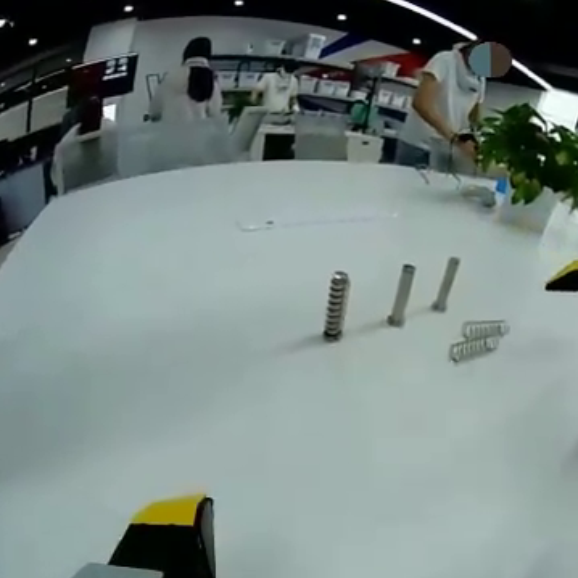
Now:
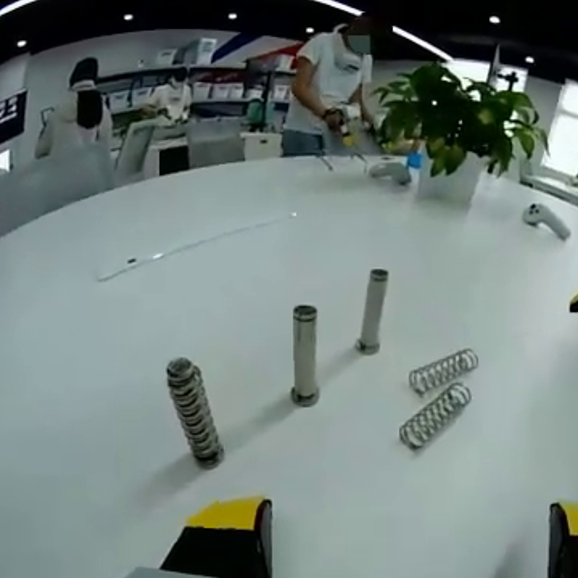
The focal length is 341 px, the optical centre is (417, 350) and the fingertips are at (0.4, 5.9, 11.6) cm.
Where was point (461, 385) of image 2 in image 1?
[493, 339]
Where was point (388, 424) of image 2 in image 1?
[443, 347]
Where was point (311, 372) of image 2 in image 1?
[403, 307]
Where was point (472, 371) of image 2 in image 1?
[503, 334]
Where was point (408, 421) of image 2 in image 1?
[456, 344]
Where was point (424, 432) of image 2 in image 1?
[463, 355]
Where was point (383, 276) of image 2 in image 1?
[457, 262]
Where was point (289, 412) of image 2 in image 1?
[383, 328]
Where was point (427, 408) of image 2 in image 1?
[469, 343]
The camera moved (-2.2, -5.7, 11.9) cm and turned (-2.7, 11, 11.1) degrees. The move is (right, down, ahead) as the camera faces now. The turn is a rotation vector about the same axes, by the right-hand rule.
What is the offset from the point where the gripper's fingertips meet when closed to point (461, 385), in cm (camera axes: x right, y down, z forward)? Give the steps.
Match in image 1: (493, 339)
Lens distortion: small
With the camera's turn undone = (493, 339) rotated by (2.7, -11, -11.1) degrees = (422, 315)
Disparity in y = 315 - 385 = -70 px
Pixels from centre = 315 - 350 = -35 px
Depth = (focal length · move down - pixels from centre · move ahead) / disparity = (341 · (-5.7) - (-35) · 11.9) / (-70) = (-1943.7 - (-416.5)) / (-70) = -1527.2 / (-70) = 21.8 cm
Right of the camera = (x - centre x) · depth / focal length = (461 - 417) · 21.8 / 341 = 2.8 cm
Down from the camera = (y - centre y) · depth / focal length = (385 - 350) · 21.8 / 341 = 2.2 cm
From the fingertips = (right, down, depth) - fingertips = (2.8, 2.2, 21.8) - (0.4, 5.9, 11.6) = (2.4, -3.7, 10.2) cm
Between the fingers? no
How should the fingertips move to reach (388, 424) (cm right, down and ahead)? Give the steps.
Match in image 1: (443, 347)
Lens distortion: small
With the camera's turn undone = (443, 347) rotated by (2.7, -11, -11.1) degrees = (375, 332)
Disparity in y = 332 - 424 = -92 px
Pixels from centre = 332 - 350 = -18 px
Depth = (focal length · move down - pixels from centre · move ahead) / disparity = (341 · (-5.7) - (-18) · 11.9) / (-92) = (-1943.7 - (-214.2)) / (-92) = -1729.5 / (-92) = 18.8 cm
Right of the camera = (x - centre x) · depth / focal length = (388 - 417) · 18.8 / 341 = -1.6 cm
Down from the camera = (y - centre y) · depth / focal length = (424 - 350) · 18.8 / 341 = 4.1 cm
From the fingertips = (right, down, depth) - fingertips = (-1.6, 4.1, 18.8) - (0.4, 5.9, 11.6) = (-2.0, -1.8, 7.2) cm
Between the fingers? no
